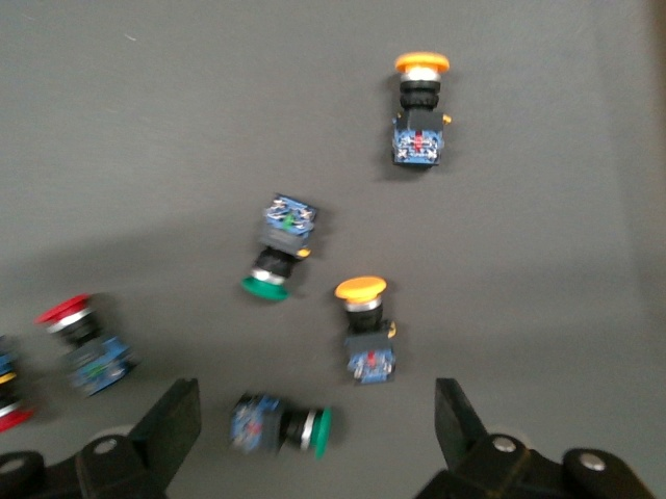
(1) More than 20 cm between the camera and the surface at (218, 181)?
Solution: yes
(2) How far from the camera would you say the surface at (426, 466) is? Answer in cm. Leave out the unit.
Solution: 35.3
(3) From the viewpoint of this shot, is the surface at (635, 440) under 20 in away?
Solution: yes
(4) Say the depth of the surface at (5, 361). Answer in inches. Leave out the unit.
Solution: 13.7
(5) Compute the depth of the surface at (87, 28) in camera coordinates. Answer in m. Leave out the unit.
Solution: 0.317
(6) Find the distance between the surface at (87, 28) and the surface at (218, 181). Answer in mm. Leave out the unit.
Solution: 158
